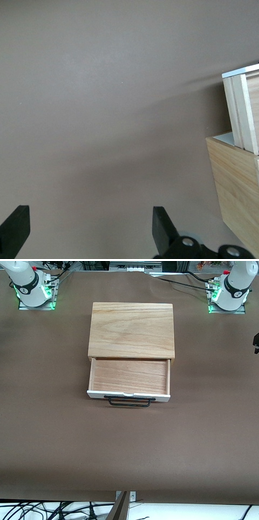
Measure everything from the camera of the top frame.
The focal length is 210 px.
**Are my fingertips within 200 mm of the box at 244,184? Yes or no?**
No

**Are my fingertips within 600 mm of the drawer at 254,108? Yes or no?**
Yes

